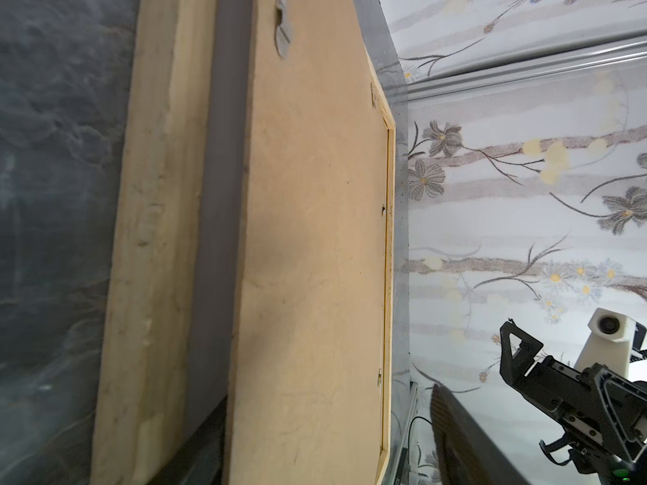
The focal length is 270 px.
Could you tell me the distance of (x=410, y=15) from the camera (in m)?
0.47

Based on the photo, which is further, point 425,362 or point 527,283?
point 425,362

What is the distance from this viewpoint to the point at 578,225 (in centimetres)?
56.4

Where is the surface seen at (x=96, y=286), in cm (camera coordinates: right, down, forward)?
(-6.5, 1.2, 8.4)

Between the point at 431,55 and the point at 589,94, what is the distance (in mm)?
346

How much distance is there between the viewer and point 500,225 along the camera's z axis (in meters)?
0.63

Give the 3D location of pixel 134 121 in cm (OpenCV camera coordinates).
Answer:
(-5.9, -3.6, 9.1)

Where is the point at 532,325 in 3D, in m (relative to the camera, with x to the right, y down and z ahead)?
(0.498, 0.183, 0.616)

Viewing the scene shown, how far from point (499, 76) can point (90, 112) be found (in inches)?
30.45

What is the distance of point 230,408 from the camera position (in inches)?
3.46

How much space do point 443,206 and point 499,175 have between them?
141mm

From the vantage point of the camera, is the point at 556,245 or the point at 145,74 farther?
the point at 556,245

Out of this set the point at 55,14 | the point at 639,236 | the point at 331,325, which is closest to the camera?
the point at 55,14

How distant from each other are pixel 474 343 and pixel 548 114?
0.53m

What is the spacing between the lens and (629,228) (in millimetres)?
527

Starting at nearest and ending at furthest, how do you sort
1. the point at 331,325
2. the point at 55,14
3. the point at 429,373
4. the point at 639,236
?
the point at 55,14 → the point at 331,325 → the point at 639,236 → the point at 429,373

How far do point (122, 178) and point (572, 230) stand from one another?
78.3 cm

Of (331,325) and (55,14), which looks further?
(331,325)

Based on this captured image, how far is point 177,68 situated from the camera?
0.09 metres

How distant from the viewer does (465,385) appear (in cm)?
68.9

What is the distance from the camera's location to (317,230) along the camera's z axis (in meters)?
0.14

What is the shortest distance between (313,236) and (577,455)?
1.435 feet

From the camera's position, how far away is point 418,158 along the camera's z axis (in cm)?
70.5
